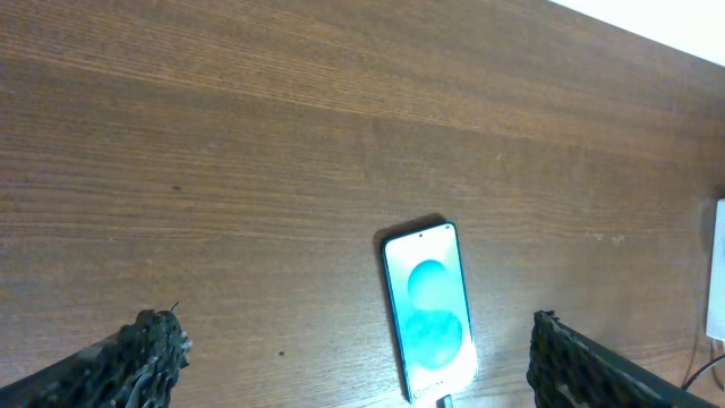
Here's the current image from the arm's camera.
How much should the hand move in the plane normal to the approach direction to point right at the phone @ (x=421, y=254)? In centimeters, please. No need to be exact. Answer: 5 cm to the right / 11 cm down
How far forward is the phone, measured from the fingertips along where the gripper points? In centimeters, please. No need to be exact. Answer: about 20 cm
